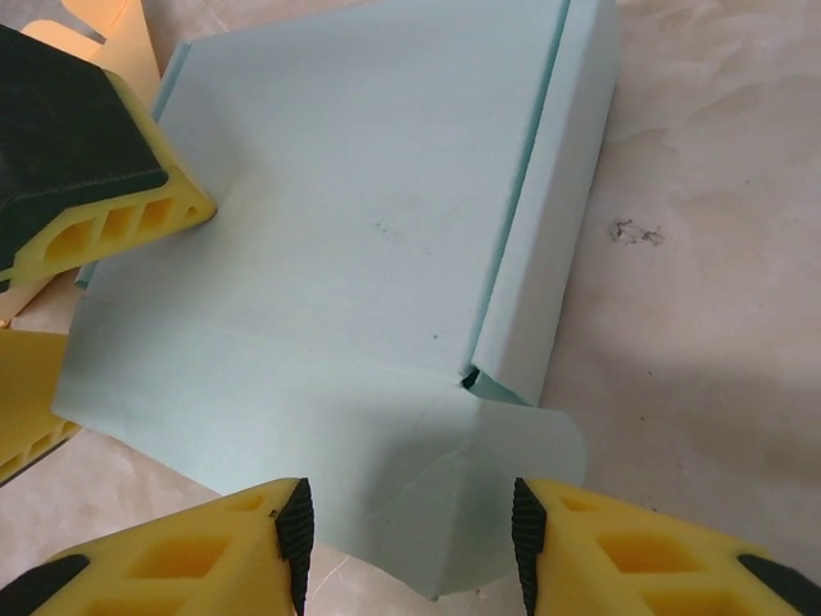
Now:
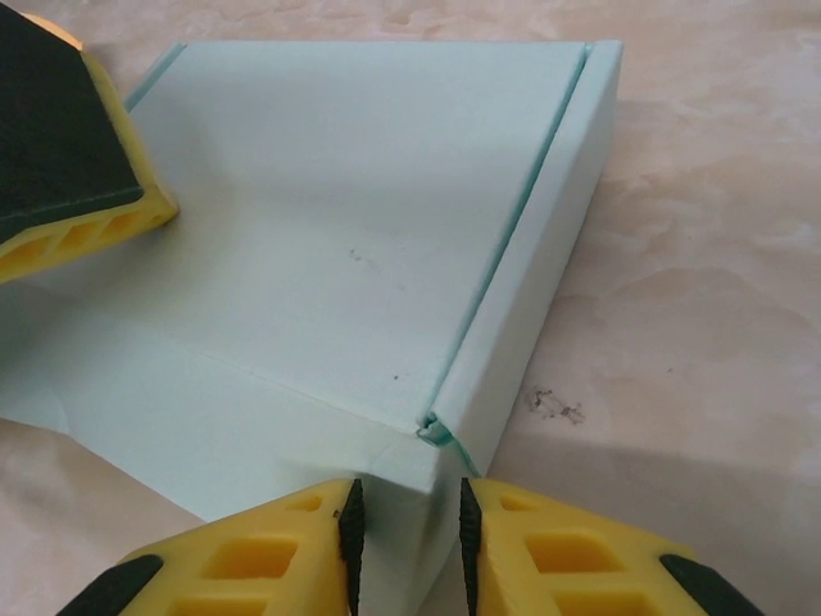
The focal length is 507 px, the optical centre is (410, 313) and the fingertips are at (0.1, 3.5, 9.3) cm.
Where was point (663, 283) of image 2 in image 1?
[736, 101]
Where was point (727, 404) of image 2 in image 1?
[809, 202]
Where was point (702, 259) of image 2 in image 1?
[780, 69]
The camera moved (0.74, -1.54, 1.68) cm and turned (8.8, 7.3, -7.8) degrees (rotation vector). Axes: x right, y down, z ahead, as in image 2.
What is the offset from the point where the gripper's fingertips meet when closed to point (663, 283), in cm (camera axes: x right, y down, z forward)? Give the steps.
Match in image 1: (736, 101)
Lens distortion: small
Corrected for the turn = (736, 101) rotated by (-8.8, -7.3, 7.8) degrees = (657, 235)
Disparity in y = 235 - 283 = -48 px
Pixels from centre = 235 - 313 = -78 px
Depth = (focal length * move down - pixels from centre * move ahead) / disparity = (507 * (-1.54) - (-78) * 1.68) / (-48) = (-780.78 - (-131.04)) / (-48) = -649.74 / (-48) = 13.5 cm
Right of the camera = (x - centre x) * depth / focal length = (663 - 410) * 13.5 / 507 = 6.7 cm
Down from the camera = (y - centre y) * depth / focal length = (283 - 313) * 13.5 / 507 = -0.8 cm
Offset = (right, down, depth) - fingertips = (6.7, -0.8, 13.5) - (0.1, 3.5, 9.3) = (6.6, -4.3, 4.2) cm
Would the fingertips close on that exact spot? no
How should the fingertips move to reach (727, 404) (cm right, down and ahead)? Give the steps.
Match in image 1: (809, 202)
Lens distortion: small
Corrected for the turn = (809, 202) rotated by (-8.8, -7.3, 7.8) degrees = (714, 333)
Disparity in y = 333 - 404 = -71 px
Pixels from centre = 333 - 313 = 20 px
Depth = (focal length * move down - pixels from centre * move ahead) / disparity = (507 * (-1.54) - 20 * 1.68) / (-71) = (-780.78 - 33.6) / (-71) = -814.38 / (-71) = 11.5 cm
Right of the camera = (x - centre x) * depth / focal length = (727 - 410) * 11.5 / 507 = 7.2 cm
Down from the camera = (y - centre y) * depth / focal length = (404 - 313) * 11.5 / 507 = 2.1 cm
Offset = (right, down, depth) - fingertips = (7.2, 2.1, 11.5) - (0.1, 3.5, 9.3) = (7.1, -1.4, 2.2) cm
Would the fingertips close on that exact spot? no
